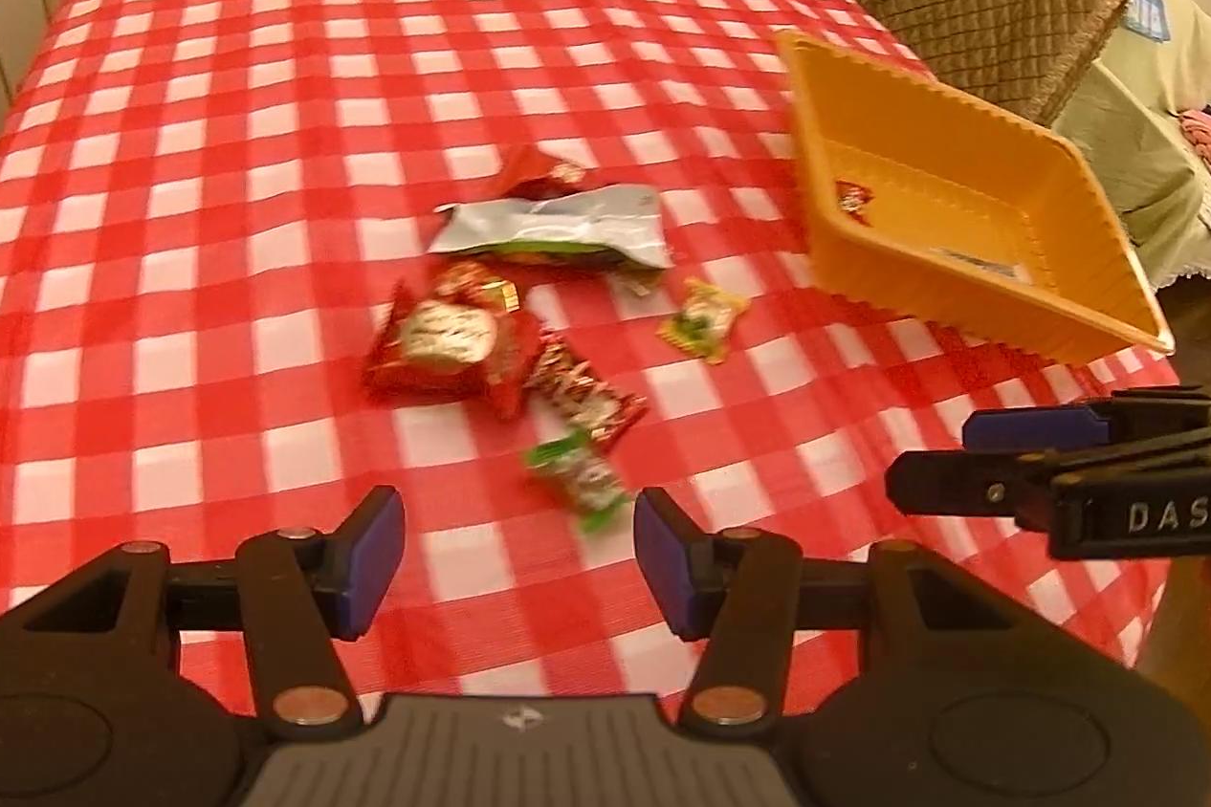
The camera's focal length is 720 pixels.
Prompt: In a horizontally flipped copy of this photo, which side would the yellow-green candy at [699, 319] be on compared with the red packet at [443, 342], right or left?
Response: left

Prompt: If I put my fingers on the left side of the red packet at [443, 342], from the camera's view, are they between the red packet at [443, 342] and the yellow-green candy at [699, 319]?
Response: no

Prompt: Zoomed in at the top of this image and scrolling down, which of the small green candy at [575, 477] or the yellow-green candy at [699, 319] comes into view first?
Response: the yellow-green candy

